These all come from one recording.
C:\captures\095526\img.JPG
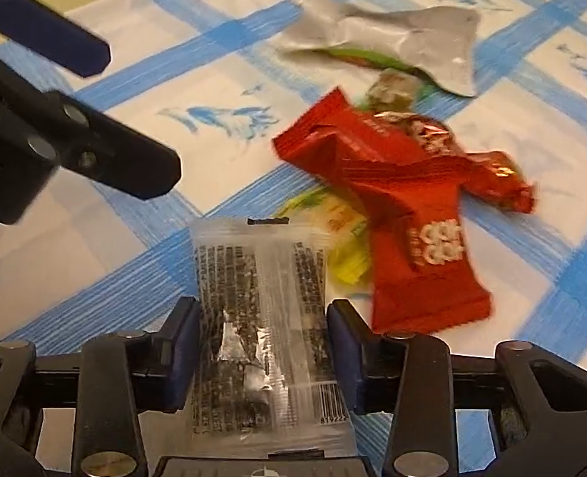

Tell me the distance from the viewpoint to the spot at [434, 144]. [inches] ~8 inches
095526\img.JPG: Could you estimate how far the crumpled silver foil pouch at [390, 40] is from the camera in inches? ~11 inches
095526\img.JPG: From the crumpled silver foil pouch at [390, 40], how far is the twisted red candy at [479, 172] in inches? ~4 inches
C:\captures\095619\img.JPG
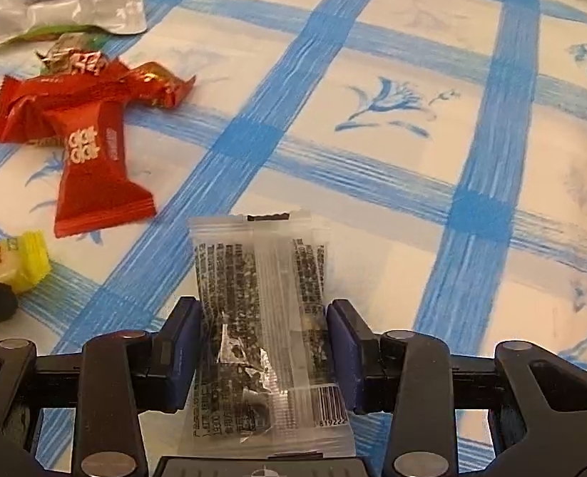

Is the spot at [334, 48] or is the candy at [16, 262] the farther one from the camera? the spot at [334, 48]
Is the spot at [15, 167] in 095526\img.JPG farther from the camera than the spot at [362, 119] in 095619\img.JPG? no
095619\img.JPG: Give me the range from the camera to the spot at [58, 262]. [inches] ~8 inches
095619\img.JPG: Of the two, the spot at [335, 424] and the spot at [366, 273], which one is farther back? the spot at [366, 273]
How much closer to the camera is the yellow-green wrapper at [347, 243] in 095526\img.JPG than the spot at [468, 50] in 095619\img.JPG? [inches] 4 inches
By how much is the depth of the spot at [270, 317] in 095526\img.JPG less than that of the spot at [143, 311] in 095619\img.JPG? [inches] 2 inches
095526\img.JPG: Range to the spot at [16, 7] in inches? ~6 inches
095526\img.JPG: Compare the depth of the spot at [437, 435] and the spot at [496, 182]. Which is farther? the spot at [496, 182]
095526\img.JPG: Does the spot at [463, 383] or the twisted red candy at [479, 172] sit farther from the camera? the twisted red candy at [479, 172]
